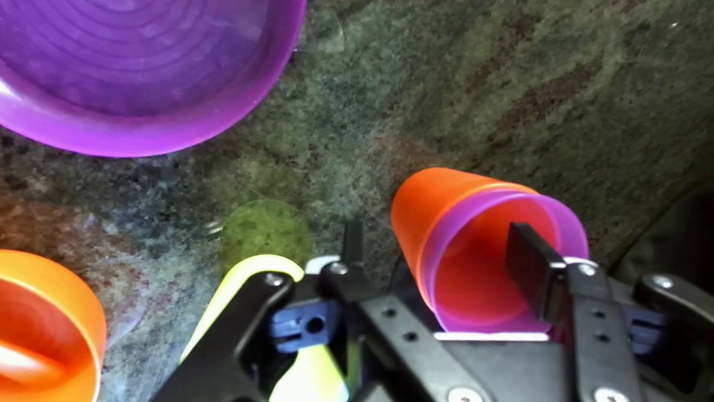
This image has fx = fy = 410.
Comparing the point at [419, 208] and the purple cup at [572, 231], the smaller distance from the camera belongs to the purple cup at [572, 231].
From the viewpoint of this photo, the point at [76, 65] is 20.9cm away.
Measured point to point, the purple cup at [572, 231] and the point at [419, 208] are 7.1cm apart.
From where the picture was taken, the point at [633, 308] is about 11.3cm away.
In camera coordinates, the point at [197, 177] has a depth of 24.0cm.
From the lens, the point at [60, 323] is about 24.5cm away.
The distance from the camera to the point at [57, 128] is 20.4cm.
